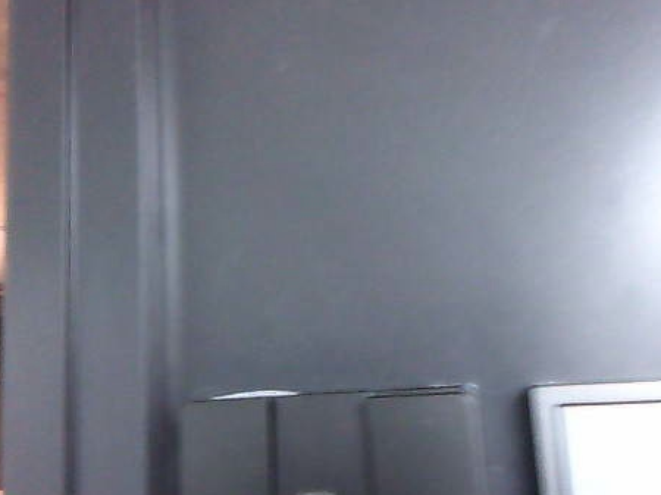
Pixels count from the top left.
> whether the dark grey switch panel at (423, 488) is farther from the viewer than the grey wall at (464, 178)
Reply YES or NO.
NO
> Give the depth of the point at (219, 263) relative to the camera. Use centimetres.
22.4 centimetres
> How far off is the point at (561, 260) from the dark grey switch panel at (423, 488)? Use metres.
0.081 metres
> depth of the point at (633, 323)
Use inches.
7.8 inches
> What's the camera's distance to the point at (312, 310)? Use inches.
8.5 inches
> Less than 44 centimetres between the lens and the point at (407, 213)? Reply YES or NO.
YES
